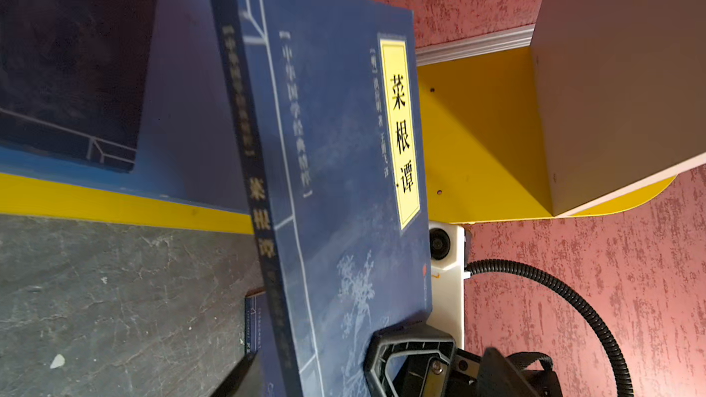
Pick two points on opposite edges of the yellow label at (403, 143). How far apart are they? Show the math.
Physical size ≈ 9.2 cm
Edge pixels: (391, 40), (412, 219)
Size in the image = √((412 − 391)² + (219 − 40)²) = 180 px
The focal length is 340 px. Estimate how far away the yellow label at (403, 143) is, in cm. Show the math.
Depth = focal length × physical size ÷ size in the image = 340 × 9.2 ÷ 180 = 17.4 cm
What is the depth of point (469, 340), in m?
0.796
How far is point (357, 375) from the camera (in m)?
0.148
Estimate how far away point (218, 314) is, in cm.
40.9
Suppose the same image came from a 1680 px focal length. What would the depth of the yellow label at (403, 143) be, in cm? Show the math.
Depth = focal length × physical size ÷ size in the image = 1680 × 9.2 ÷ 180 = 85.9 cm
